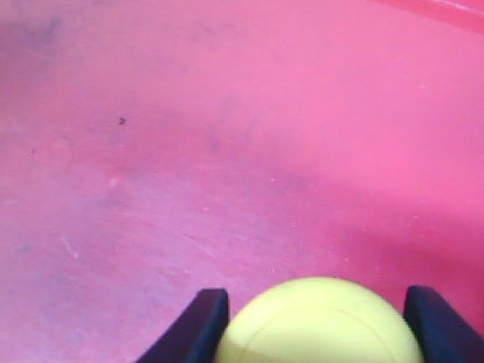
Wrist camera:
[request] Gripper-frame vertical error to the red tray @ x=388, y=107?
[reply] Up by 2.2cm
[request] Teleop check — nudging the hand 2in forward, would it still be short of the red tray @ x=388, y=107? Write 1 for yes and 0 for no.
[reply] 1
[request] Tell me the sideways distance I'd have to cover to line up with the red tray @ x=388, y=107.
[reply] Right by 2.8cm
